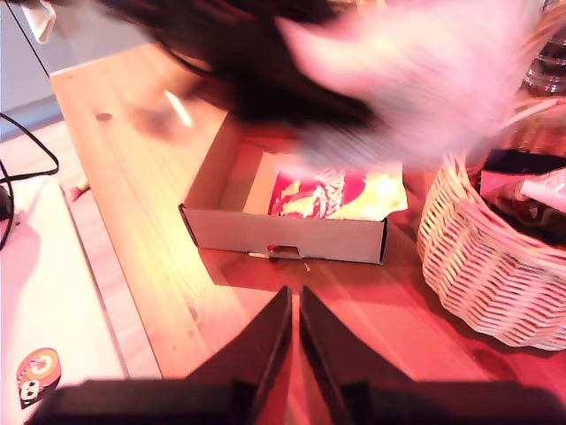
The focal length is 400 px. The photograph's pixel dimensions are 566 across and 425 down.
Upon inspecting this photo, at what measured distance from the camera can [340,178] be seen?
1.387ft

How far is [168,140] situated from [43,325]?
0.965 feet

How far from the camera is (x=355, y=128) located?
0.21 meters

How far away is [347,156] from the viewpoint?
0.23m

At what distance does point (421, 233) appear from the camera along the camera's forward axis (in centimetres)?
34.2

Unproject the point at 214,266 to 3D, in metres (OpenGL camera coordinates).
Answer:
(-0.078, -0.054, -0.419)

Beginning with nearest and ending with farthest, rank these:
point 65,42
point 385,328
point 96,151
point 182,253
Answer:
point 385,328
point 182,253
point 96,151
point 65,42

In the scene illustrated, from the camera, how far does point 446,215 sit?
0.29 meters

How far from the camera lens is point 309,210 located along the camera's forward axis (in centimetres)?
41.5

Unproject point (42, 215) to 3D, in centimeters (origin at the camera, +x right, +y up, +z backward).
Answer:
(-29.5, -0.1, -48.2)

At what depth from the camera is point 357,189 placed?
397mm

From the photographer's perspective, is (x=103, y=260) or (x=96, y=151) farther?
(x=96, y=151)

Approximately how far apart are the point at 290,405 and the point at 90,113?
0.55 m

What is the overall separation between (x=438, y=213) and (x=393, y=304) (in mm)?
108

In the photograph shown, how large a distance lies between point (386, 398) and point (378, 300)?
0.33 meters

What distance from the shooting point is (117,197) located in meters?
0.50

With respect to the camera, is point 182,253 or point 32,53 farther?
point 32,53

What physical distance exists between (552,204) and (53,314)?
440 millimetres

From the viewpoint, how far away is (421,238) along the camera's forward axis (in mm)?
345

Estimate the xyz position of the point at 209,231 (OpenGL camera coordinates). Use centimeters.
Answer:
(-7.9, -1.7, -39.8)

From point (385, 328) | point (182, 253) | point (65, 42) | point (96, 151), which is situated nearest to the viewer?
point (385, 328)

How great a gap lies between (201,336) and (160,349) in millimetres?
37

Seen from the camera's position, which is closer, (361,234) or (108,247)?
(361,234)
